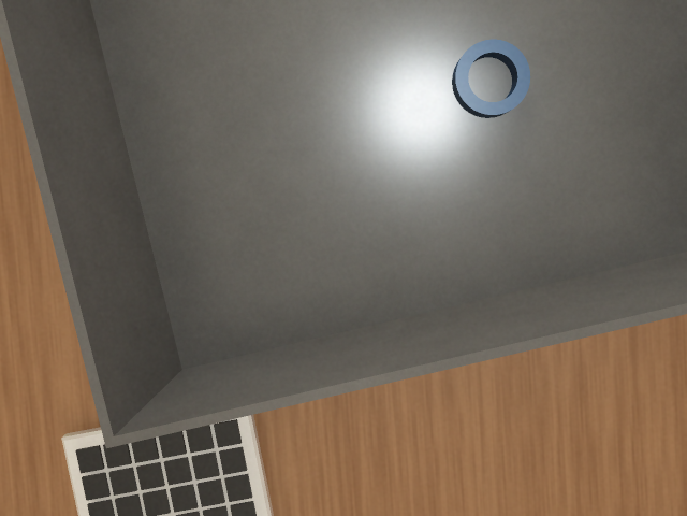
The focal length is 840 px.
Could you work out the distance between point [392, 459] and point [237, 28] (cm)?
About 31.2 centimetres apart.
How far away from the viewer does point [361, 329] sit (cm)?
The camera is 56.5 centimetres from point [361, 329].
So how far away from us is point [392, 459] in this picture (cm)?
About 58.1 centimetres.
